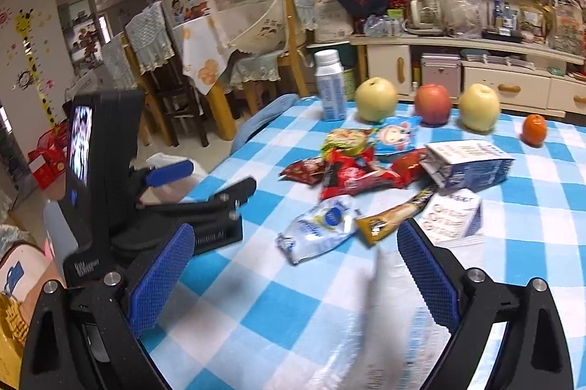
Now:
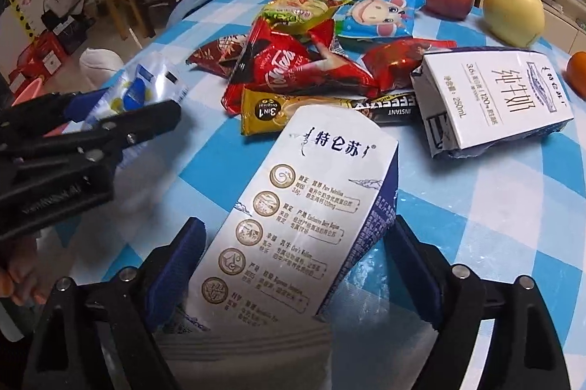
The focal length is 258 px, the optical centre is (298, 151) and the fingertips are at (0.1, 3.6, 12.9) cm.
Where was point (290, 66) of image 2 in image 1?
[356, 176]
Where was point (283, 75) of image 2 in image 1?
[354, 182]
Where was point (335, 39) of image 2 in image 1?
[374, 156]
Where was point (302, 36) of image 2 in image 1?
[355, 156]
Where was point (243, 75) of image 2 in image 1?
[332, 183]
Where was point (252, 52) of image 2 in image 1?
[334, 170]
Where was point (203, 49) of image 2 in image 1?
[292, 167]
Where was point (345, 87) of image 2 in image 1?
[385, 184]
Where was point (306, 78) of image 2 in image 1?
[366, 182]
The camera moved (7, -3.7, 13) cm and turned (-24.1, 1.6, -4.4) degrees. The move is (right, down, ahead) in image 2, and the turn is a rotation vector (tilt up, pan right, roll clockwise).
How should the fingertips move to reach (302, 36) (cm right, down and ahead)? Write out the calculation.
Match in image 1: (355, 156)
Lens distortion: small
Without the rotation = (355, 156) rotated by (24.1, -1.6, 4.4) degrees = (356, 47)
Parallax in x = 356 - 302 = 54 px
Pixels from centre = 356 - 298 = 58 px
Depth = (focal length * move right - pixels from centre * move ahead) / parallax = (258 * 7 - 58 * 13) / 54 = (1806 - 754) / 54 = 1052 / 54 = 19.5 cm
Right of the camera ~ 0.3 cm
Down from the camera ~ -9.4 cm
Offset = (right, down, depth) - fingertips = (0.3, -9.4, 19.5) - (0.1, 3.6, 12.9) = (0.2, -13.0, 6.6) cm
If I closed now, would that point be between the fingertips? no
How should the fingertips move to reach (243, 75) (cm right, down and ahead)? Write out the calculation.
Match in image 1: (332, 183)
Lens distortion: too large to triangulate
Depth by eye ~ 16.2 cm
Right of the camera ~ -3.6 cm
Down from the camera ~ -5.0 cm
Offset = (right, down, depth) - fingertips = (-3.6, -5.0, 16.2) - (0.1, 3.6, 12.9) = (-3.7, -8.6, 3.3) cm
If I closed now, would that point be between the fingertips? no
